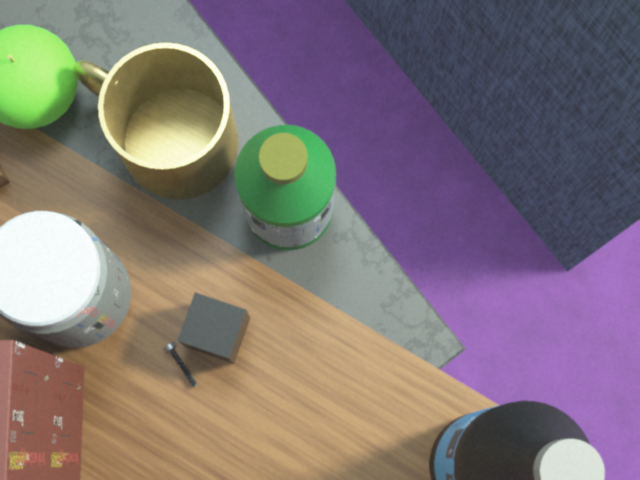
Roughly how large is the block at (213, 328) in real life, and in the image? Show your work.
Physical span ≈ 3.7 cm
Edge pixels: (205, 353), (223, 302)
Span in pixels = sqrt((223 - 205)^2 + (353 - 302)^2) = 54 px
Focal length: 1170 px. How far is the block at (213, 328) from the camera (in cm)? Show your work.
Distance from the camera = focal length * physical span / span in pixels = 1170 * 3.7 / 54 = 80.2 cm
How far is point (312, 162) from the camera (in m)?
0.748
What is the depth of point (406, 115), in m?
1.768
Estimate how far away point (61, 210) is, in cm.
87.0
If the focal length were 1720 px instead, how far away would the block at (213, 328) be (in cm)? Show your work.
Distance from the camera = focal length * physical span / span in pixels = 1720 * 3.7 / 54 = 117.9 cm
